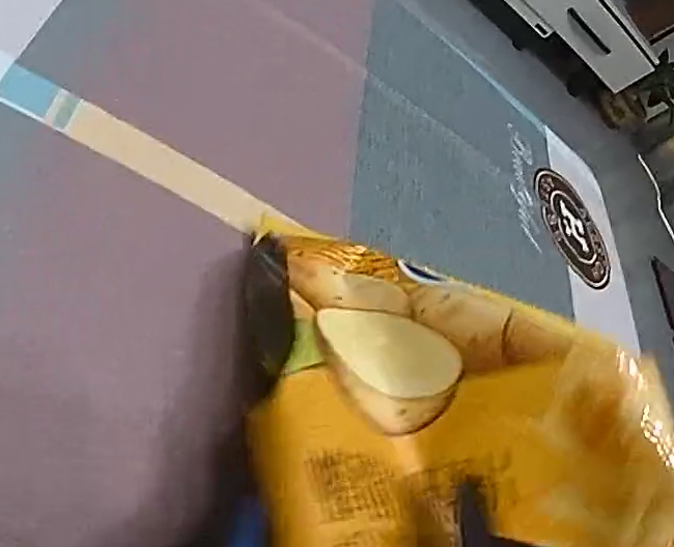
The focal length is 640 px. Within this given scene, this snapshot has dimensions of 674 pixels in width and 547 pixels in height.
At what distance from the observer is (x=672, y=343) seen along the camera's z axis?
1.76 meters

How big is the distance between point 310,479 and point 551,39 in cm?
206.9

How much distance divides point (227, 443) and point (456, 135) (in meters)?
0.21

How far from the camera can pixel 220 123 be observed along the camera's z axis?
0.660ft

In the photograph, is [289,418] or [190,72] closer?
[289,418]

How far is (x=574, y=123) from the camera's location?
1950mm

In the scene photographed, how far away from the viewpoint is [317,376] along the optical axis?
0.12 m

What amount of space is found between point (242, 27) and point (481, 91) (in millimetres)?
177

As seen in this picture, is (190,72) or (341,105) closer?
(190,72)

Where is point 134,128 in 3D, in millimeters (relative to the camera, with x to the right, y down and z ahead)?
(-59, -43, 176)

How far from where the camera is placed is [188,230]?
0.573 ft

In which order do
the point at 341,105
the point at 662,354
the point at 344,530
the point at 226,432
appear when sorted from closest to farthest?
the point at 344,530 < the point at 226,432 < the point at 341,105 < the point at 662,354

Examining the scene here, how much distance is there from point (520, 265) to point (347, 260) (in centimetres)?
17.4

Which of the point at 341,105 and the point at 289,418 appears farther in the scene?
the point at 341,105

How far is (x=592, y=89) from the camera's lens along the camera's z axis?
2.13 m

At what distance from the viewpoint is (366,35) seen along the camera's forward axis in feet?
0.97

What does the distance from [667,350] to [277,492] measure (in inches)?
74.51

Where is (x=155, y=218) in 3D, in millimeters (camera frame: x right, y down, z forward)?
(-49, -16, 168)

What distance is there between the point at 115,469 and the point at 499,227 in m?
0.22

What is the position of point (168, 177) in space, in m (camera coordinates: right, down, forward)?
(-0.048, -0.028, 0.178)

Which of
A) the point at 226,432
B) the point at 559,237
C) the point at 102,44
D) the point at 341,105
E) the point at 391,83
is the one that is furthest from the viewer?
the point at 559,237

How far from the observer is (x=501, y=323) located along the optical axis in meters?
0.14

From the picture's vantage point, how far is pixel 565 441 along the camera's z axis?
0.394 feet
